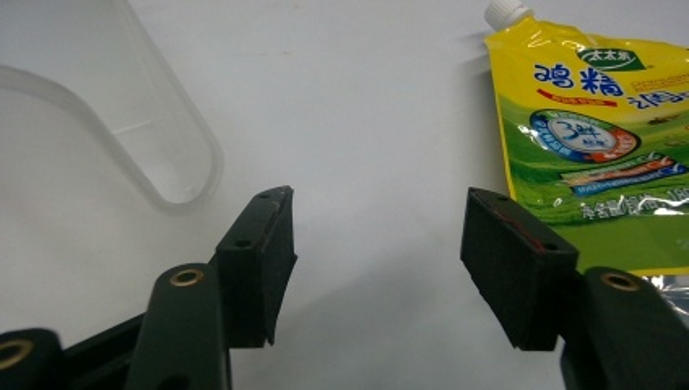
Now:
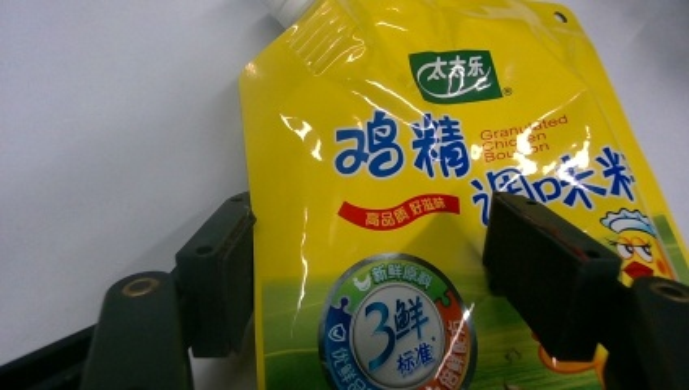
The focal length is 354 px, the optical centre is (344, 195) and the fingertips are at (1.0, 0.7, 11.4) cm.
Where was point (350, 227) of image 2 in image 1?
[543, 97]
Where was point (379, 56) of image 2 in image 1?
[557, 45]
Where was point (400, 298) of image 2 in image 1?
[578, 123]
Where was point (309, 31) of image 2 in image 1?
[516, 32]
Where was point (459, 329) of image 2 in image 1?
[625, 137]
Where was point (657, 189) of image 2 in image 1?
out of view
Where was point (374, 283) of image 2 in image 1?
[560, 116]
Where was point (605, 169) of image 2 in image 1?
out of view
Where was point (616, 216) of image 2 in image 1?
out of view
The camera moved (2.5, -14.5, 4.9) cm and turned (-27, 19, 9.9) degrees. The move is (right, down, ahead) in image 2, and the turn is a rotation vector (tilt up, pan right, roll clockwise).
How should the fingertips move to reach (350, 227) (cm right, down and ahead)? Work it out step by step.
Match in image 1: (543, 97)
Lens distortion: small
Without the rotation = (543, 97) rotated by (27, -19, -9.9) degrees = (405, -131)
Parallax in y = -131 − 227 = -358 px
Pixels from centre = -131 − 195 = -326 px
Depth = (focal length × move down − pixels from centre × move ahead) ÷ parallax = (354 × (-14.5) − (-326) × 4.9) ÷ (-358) = (-5133 − (-1597.4)) ÷ (-358) = -3535.6 ÷ (-358) = 9.9 cm
Right of the camera = (x − centre x) × depth ÷ focal length = (350 − 344) × 9.9 ÷ 354 = 0.2 cm
Down from the camera = (y − centre y) × depth ÷ focal length = (227 − 195) × 9.9 ÷ 354 = 0.9 cm
Offset = (right, down, depth) − fingertips = (0.2, 0.9, 9.9) − (1.0, 0.7, 11.4) = (-0.8, 0.2, -1.5) cm
If I closed now, would that point be between the fingertips? yes
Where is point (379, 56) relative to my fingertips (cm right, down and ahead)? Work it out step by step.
Match in image 1: (557, 45)
Lens distortion: small
Without the rotation = (557, 45) rotated by (27, -19, -9.9) degrees = (420, -215)
Parallax in y = -215 − 56 = -271 px
Pixels from centre = -215 − 195 = -410 px
Depth = (focal length × move down − pixels from centre × move ahead) ÷ parallax = (354 × (-14.5) − (-410) × 4.9) ÷ (-271) = (-5133 − (-2009)) ÷ (-271) = -3124 ÷ (-271) = 11.5 cm
Right of the camera = (x − centre x) × depth ÷ focal length = (379 − 344) × 11.5 ÷ 354 = 1.1 cm
Down from the camera = (y − centre y) × depth ÷ focal length = (56 − 195) × 11.5 ÷ 354 = -4.5 cm
Offset = (right, down, depth) − fingertips = (1.1, -4.5, 11.5) − (1.0, 0.7, 11.4) = (0.1, -5.2, 0.1) cm
If I closed now, would that point be between the fingertips? no
